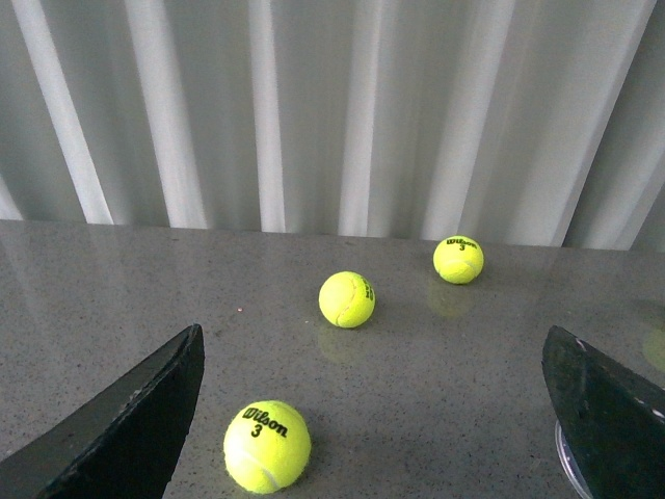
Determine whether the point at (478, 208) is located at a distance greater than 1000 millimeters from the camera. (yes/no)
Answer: no
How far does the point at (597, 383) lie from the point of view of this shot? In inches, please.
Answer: Close to 3.2 inches.
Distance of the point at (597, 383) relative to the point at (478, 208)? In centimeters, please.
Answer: My estimate is 64.1 centimeters.
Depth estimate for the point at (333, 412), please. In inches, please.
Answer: That's 15.8 inches.
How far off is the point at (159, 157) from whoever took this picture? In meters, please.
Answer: It's 0.641 meters away.
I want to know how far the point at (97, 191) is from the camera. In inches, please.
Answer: Estimated at 26.1 inches.
